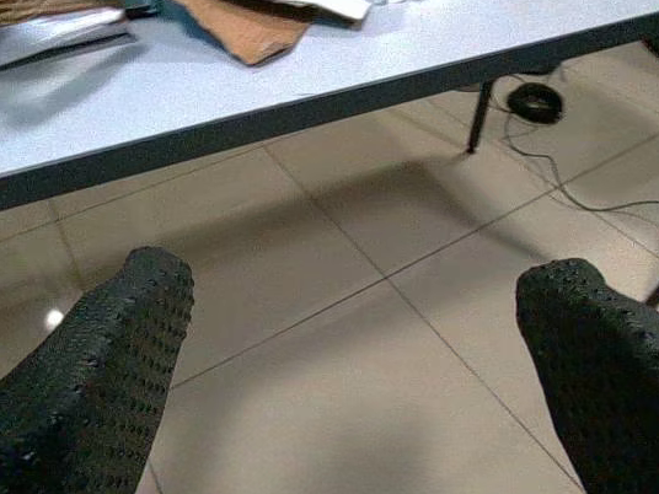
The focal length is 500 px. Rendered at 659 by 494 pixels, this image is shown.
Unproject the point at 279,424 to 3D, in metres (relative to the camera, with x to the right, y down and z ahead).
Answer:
(-0.083, 0.294, 0.825)

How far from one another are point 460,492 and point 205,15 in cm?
76.5

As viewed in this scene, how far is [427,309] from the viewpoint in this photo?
3.205ft

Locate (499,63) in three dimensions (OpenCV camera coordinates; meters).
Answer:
(0.094, -0.102, 0.273)

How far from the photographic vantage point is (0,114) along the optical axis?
217 mm

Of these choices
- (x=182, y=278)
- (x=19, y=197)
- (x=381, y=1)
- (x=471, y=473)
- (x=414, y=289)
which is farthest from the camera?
(x=414, y=289)

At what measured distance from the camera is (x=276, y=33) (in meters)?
0.253

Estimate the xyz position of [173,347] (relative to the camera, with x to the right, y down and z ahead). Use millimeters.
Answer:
(-29, 19, 92)

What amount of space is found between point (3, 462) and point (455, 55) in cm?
25.9

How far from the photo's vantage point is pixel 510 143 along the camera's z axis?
132.0 cm

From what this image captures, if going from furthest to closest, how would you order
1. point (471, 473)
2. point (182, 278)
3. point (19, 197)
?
point (471, 473)
point (19, 197)
point (182, 278)

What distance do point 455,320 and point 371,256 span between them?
218 mm

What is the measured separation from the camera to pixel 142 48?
0.248 meters

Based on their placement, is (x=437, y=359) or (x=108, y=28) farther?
(x=437, y=359)

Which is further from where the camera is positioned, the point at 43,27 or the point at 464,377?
the point at 464,377

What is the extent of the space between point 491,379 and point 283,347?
1.233ft

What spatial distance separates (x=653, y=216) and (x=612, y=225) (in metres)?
0.109

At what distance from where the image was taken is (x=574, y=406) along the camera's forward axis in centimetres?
8.2

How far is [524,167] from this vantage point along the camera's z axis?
1.258m

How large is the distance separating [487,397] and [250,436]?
40.8 centimetres

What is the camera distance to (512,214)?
1148 mm

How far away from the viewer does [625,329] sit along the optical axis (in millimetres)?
72
